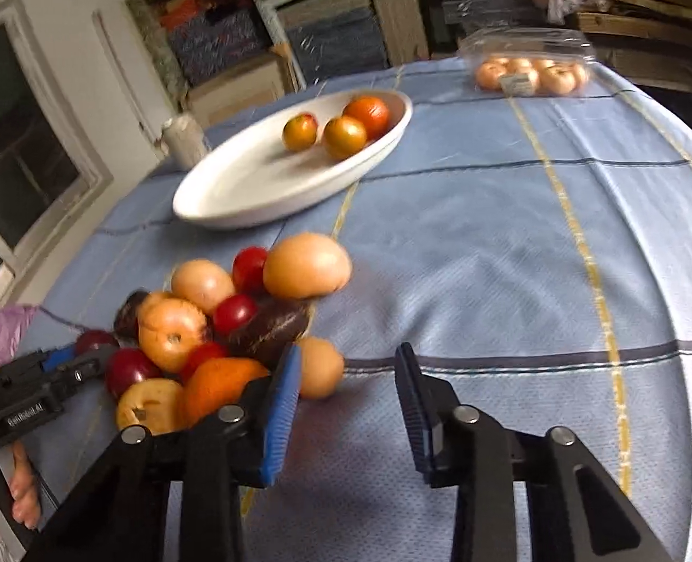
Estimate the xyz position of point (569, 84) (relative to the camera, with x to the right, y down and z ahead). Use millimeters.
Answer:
(268, -232, 268)

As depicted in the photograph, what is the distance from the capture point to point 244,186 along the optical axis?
0.325 m

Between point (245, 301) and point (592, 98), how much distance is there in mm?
431

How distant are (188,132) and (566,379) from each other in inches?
21.87

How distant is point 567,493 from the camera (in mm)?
43

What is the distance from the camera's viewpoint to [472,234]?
0.186m

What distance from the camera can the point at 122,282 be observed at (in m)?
0.303

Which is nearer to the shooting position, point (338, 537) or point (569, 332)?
point (338, 537)

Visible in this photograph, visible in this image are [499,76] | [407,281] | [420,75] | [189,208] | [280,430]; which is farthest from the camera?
[420,75]

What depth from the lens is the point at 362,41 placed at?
1.077 metres

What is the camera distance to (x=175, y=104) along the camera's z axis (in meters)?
1.369

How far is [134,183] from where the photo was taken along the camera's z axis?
125.5cm

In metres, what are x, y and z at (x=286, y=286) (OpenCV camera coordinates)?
(-0.031, 0.003, 0.167)

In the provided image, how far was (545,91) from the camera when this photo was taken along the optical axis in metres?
0.288

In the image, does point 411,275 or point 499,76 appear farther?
point 499,76

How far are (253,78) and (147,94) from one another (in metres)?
0.586

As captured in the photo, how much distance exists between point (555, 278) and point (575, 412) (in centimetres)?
7.3

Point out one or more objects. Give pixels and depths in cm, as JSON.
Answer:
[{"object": "small orange-tan fruit", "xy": [319, 366], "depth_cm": 13.9}]
